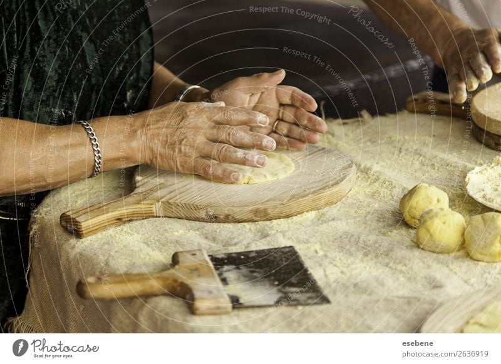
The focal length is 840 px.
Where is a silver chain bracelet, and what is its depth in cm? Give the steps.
Pixel: (94, 147)
Edges: (85, 120), (99, 172)
Size in the image = √((99 − 85)² + (172 − 120)²) = 54 px
True size ≈ 7.4 cm
Distance = focal length × true size ÷ size in the image = 840 × 7.4 ÷ 54 = 115.1 cm
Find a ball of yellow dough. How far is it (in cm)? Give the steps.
Pixel: (421, 202)
Edges: (401, 212), (443, 191)
Size in the image = √((443 − 401)² + (212 − 191)²) = 47 px
True size ≈ 5.9 cm
Distance = focal length × true size ÷ size in the image = 840 × 5.9 ÷ 47 = 105.4 cm
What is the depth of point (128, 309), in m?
0.962
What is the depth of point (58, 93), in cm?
129.3
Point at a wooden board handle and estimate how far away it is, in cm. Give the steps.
Pixel: (170, 281)
Edges: (77, 284), (222, 284)
Size in the image = 222 − 77 = 145 px
True size ≈ 16.2 cm
Distance = focal length × true size ÷ size in the image = 840 × 16.2 ÷ 145 = 93.8 cm
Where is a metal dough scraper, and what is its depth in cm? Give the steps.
Pixel: (219, 282)
Edges: (76, 288), (315, 280)
Size in the image = √((315 − 76)² + (288 − 280)²) = 239 px
True size ≈ 27.0 cm
Distance = focal length × true size ÷ size in the image = 840 × 27.0 ÷ 239 = 94.9 cm
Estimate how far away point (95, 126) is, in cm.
115.8
